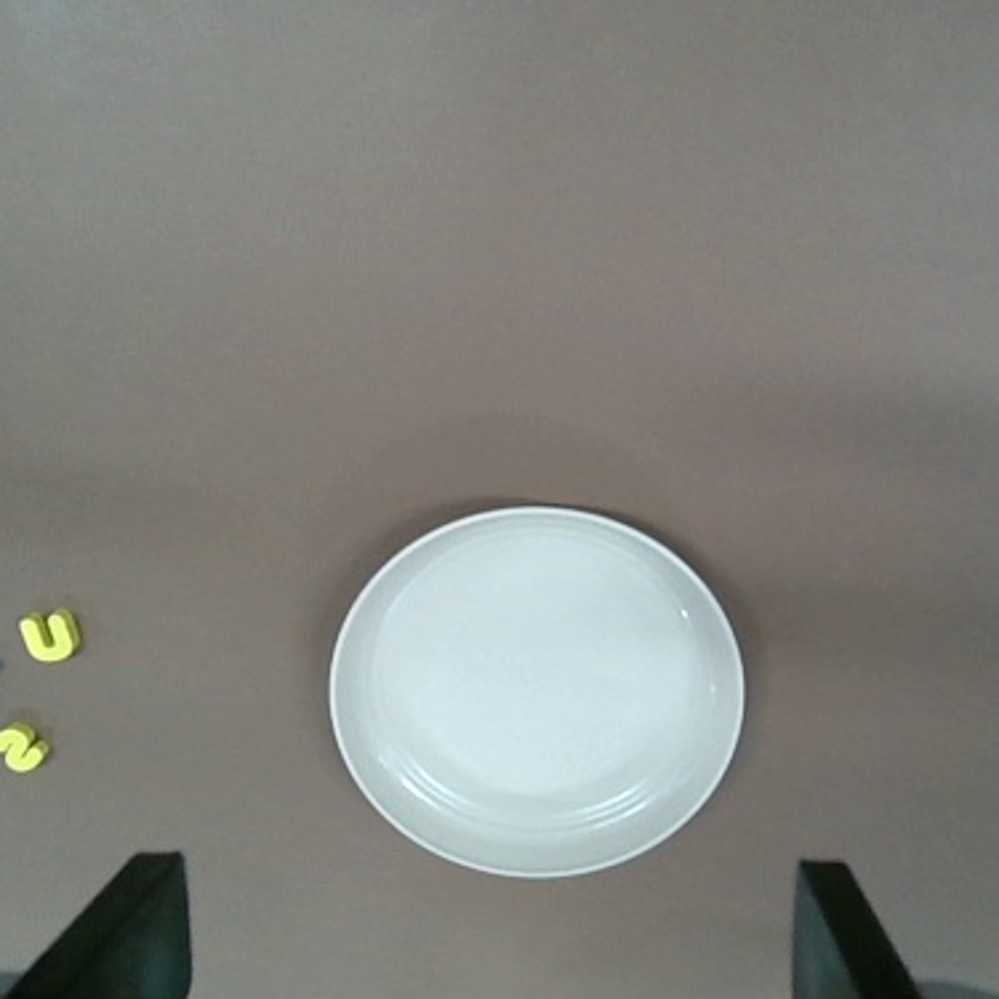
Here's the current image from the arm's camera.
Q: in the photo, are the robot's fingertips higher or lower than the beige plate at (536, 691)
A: lower
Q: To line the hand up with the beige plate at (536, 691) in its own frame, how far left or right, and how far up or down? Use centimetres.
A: 0.2 to the left / 7.2 down
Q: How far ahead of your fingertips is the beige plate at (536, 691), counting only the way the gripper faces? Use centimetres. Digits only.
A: 34.5
